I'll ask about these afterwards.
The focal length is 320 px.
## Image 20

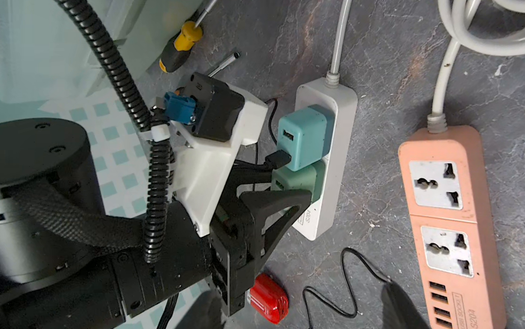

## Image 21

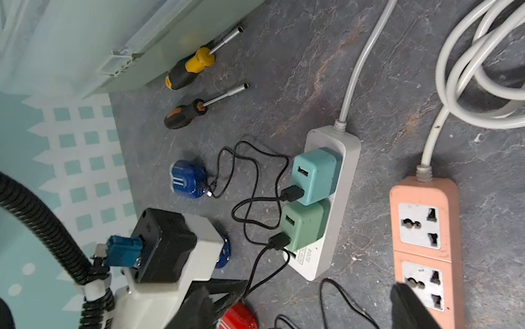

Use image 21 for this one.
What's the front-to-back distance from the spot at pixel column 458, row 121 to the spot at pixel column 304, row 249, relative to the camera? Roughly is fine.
12 centimetres
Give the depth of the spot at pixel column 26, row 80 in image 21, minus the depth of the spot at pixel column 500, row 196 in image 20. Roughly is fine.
26 centimetres
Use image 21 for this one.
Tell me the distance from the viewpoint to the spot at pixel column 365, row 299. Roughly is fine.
35 centimetres
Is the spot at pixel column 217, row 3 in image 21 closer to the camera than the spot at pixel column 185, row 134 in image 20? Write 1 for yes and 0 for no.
0
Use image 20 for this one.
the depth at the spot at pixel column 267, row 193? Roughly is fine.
26 centimetres
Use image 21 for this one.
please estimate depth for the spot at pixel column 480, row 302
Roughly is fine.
26 centimetres
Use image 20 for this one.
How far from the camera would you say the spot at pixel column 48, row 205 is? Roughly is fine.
16 centimetres
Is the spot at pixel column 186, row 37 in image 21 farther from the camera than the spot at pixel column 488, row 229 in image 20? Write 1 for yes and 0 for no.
1
